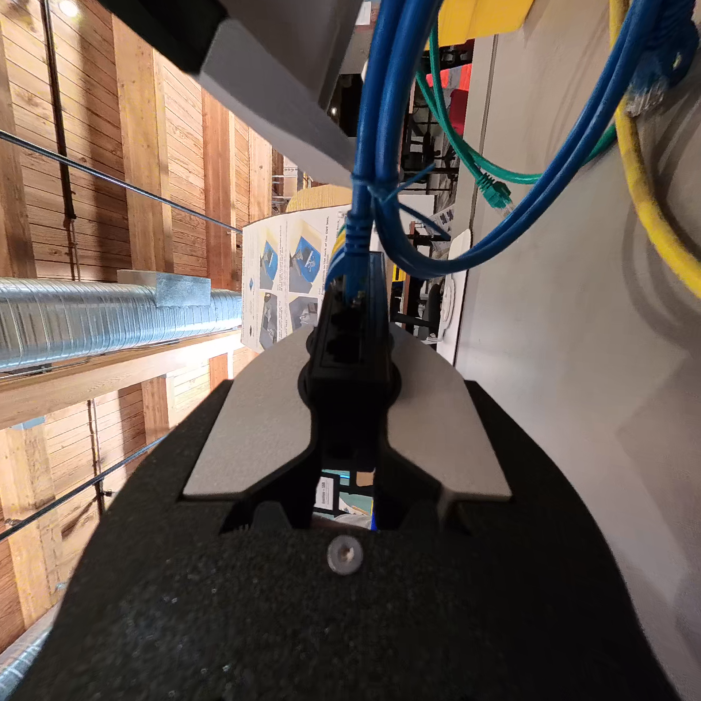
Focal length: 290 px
Q1. The spot at column 211, row 297 to the spot at column 238, row 136, how far? Answer in centimetres. Tell me briefly.
A1. Looks like 326.9 centimeters.

Q2. What is the depth value of the spot at column 308, row 650? Answer in centimetres. Tell me briefly.
A2. Somewhere near 4.0 centimeters.

Q3. Could you check if the spot at column 220, row 6 is closer to the camera than 10 centimeters? Yes or no?
A3. yes

Q4. Between the spot at column 134, row 26 and the spot at column 641, row 580, which is nearer the lens? Tell me briefly.
A4. It looks like the spot at column 134, row 26 is nearer.

Q5. The spot at column 198, row 185 is how far from the camera? Answer in centimetres. Tell me briefly.
A5. Somewhere near 390.3 centimeters.

